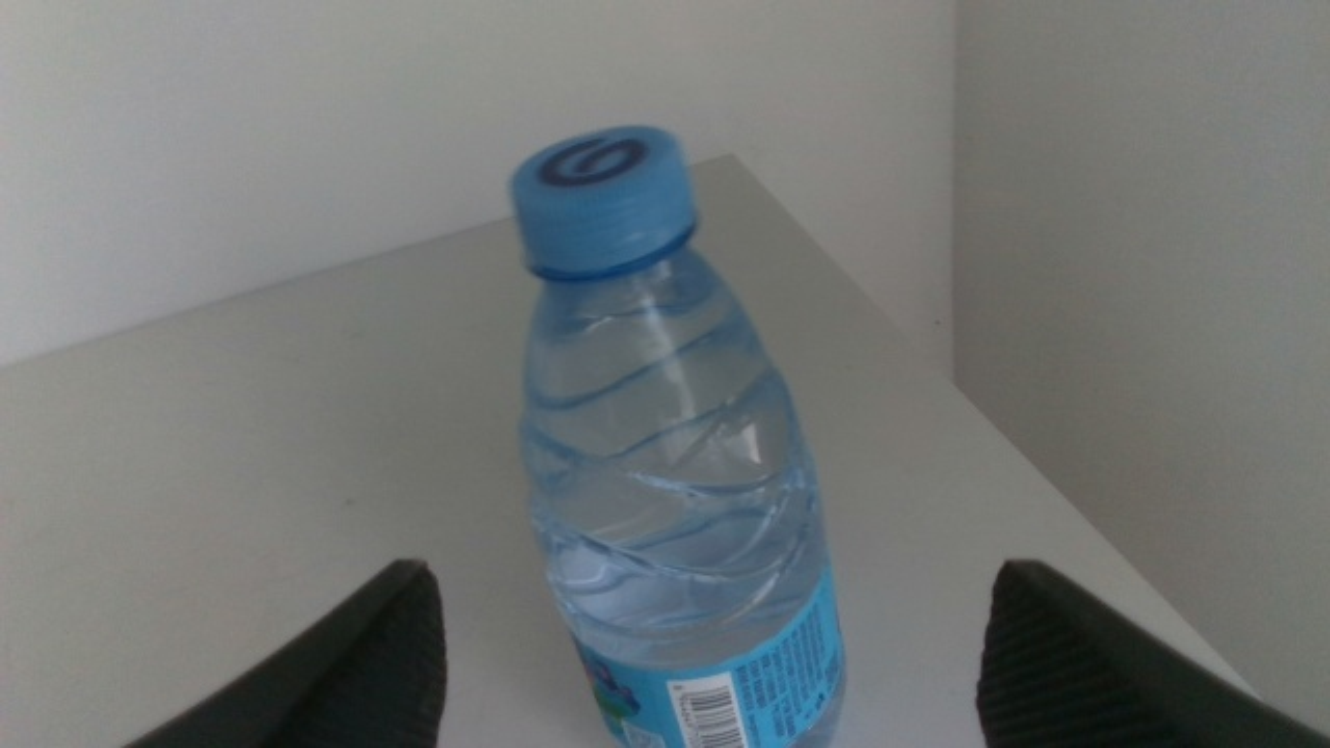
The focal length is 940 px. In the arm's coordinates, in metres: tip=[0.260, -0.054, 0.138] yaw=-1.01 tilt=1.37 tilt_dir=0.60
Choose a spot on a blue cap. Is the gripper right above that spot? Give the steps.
Blue cap: at (603, 194)
Going straight down, the gripper lands: below the image
Error right in the image ≈ -0.011 m
Error up in the image ≈ 0.061 m
Image right, in the arm's axes = (cos(yaw), sin(yaw)) = (cos(-1.01), sin(-1.01)) = (0.532, -0.847)
Image up, in the arm's axes = (-sin(yaw), cos(yaw)) = (0.847, 0.532)
Move = error right × image right + error up × image up = -0.011 × (0.532, -0.847) + 0.061 × (0.847, 0.532) = (0.046, 0.042) m
Target = tip + move = (0.260, -0.054) + (0.046, 0.042) = (0.306, -0.012) m
Distance to move = √(0.046² + 0.042²) = 0.062 m
Lined up (within 0.02 m)? 0.062 ≥ 0.02, so no
